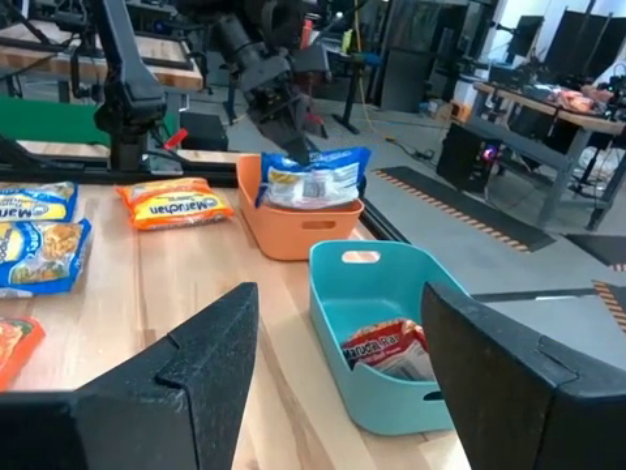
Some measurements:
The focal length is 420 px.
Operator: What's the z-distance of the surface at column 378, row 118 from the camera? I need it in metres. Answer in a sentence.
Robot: In camera coordinates, the surface at column 378, row 118 has a depth of 5.639 m.
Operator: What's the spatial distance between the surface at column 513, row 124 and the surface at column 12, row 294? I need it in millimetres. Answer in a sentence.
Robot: The surface at column 12, row 294 lies at a distance from the surface at column 513, row 124 of about 3866 mm.
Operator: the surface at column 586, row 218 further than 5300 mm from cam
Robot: nope
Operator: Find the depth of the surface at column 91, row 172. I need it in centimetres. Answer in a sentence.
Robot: In this image, the depth of the surface at column 91, row 172 is roughly 65.6 cm.
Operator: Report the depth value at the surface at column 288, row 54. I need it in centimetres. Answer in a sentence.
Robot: Looking through the camera, the surface at column 288, row 54 is about 49.0 cm away.
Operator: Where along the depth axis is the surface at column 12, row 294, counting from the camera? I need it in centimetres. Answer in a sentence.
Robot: Along the camera's viewing axis, the surface at column 12, row 294 is 40.4 cm out.
